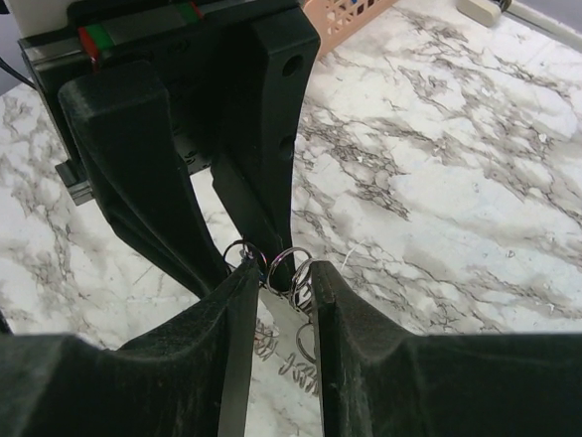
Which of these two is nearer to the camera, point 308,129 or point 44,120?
point 308,129

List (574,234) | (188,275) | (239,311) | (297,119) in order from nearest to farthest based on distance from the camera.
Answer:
(239,311) < (297,119) < (188,275) < (574,234)

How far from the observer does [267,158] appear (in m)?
0.140

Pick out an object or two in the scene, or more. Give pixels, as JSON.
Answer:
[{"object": "keyring", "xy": [278, 311]}]

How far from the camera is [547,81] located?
46.0 cm

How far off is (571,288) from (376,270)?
17.9 centimetres

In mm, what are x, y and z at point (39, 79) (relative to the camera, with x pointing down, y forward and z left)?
(-33, 95, 60)

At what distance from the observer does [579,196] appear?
0.390 metres

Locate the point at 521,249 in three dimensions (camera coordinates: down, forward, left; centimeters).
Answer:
(3.1, 37.4, -22.7)

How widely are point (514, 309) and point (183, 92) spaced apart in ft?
1.159

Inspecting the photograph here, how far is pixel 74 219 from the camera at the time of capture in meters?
0.462

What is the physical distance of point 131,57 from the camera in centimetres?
9.6

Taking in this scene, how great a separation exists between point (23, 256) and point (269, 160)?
17.03 inches

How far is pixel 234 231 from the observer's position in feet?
1.399

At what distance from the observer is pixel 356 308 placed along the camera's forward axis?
95 mm

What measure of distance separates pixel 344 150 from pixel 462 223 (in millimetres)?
154

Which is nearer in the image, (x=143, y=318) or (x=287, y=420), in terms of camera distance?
(x=287, y=420)

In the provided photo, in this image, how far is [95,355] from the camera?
1.49 inches
